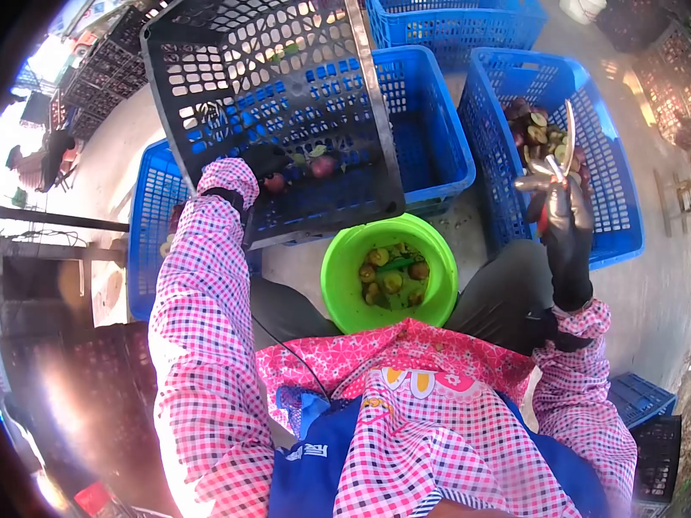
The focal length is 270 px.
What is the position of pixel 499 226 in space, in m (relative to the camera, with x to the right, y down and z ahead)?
(0.379, -0.085, 0.575)

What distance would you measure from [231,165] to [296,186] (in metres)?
0.284

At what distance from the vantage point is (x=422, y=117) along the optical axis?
2.184 feet

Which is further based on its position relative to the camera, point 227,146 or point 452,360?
point 227,146

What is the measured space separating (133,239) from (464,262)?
104.4cm

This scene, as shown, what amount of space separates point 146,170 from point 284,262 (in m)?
0.599

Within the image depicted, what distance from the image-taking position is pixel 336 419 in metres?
0.265

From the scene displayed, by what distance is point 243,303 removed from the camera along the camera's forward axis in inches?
12.85

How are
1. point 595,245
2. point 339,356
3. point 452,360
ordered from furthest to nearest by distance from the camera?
point 595,245 → point 339,356 → point 452,360

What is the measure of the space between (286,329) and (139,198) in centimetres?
68.6

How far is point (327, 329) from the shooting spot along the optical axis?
531 mm

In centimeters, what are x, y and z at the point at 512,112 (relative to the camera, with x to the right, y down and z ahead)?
(48.6, -45.1, 58.8)

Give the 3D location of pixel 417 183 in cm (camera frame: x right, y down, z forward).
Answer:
(21.0, -22.5, 74.5)

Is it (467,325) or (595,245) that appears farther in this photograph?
(595,245)

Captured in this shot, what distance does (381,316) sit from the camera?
0.715 metres

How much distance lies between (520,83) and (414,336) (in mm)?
747

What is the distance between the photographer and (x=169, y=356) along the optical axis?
19.3cm

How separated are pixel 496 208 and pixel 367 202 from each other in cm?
34.8

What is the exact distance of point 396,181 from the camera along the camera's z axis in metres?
0.369

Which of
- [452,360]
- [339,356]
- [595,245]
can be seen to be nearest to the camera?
[452,360]

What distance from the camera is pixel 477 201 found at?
68.2cm

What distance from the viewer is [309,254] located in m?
0.862
